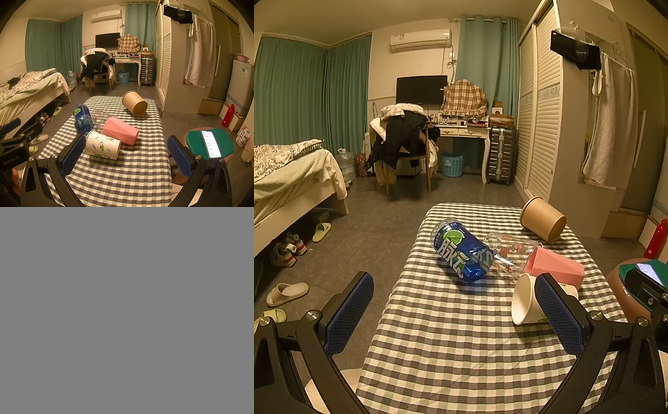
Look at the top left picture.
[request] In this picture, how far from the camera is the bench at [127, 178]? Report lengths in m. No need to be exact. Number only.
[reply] 0.19
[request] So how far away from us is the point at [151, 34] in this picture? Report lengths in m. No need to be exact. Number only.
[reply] 2.03
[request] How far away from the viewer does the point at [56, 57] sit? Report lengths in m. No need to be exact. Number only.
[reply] 2.47
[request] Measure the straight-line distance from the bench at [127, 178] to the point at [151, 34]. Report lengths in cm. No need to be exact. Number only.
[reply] 288
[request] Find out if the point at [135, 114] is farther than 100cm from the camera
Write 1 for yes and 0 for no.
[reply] 0
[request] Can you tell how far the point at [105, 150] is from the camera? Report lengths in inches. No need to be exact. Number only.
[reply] 8
